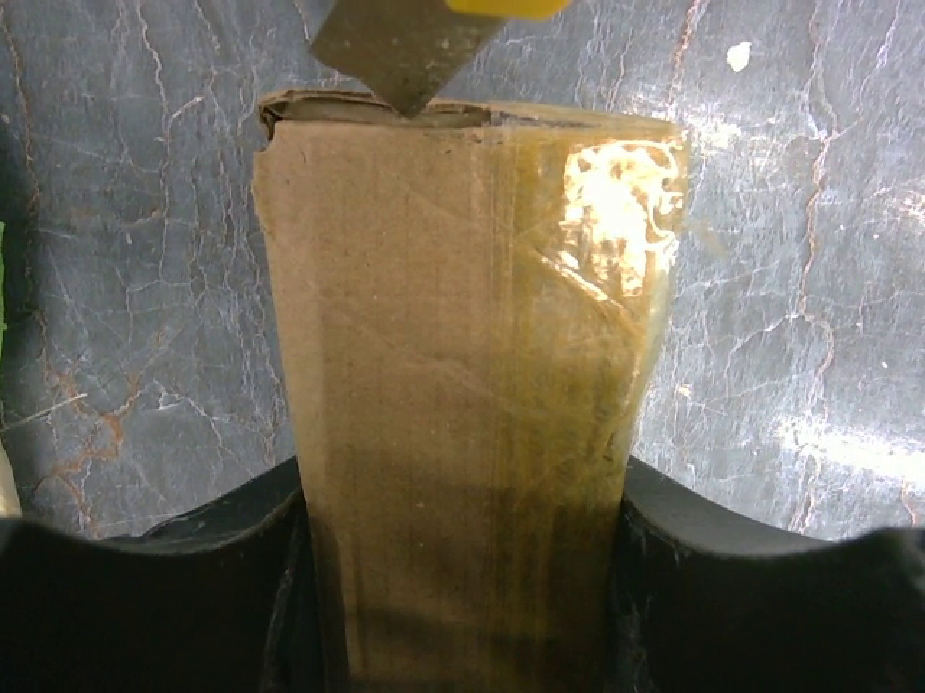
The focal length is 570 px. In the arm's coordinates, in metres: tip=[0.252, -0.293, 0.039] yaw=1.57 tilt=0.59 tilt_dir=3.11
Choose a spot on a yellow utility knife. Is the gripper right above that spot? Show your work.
Yellow utility knife: pixel (402, 46)
Spot straight below the gripper: (462, 421)
Error right in the image ≈ -0.007 m
Error up in the image ≈ 0.074 m
Image right, in the arm's axes = (cos(yaw), sin(yaw)) = (cos(1.57), sin(1.57)) = (0.001, 1.000)
Image up, in the arm's axes = (-sin(yaw), cos(yaw)) = (-1.000, 0.001)
Move = error right × image right + error up × image up = -0.007 × (0.001, 1.000) + 0.074 × (-1.000, 0.001) = (-0.074, -0.007) m
New position = tip + move = (0.252, -0.293) + (-0.074, -0.007) = (0.178, -0.300) m
Distance to move = √((-0.074)² + (-0.007)²) = 0.074 m
Lined up (within 0.02 m)? 0.074 ≥ 0.02, so no
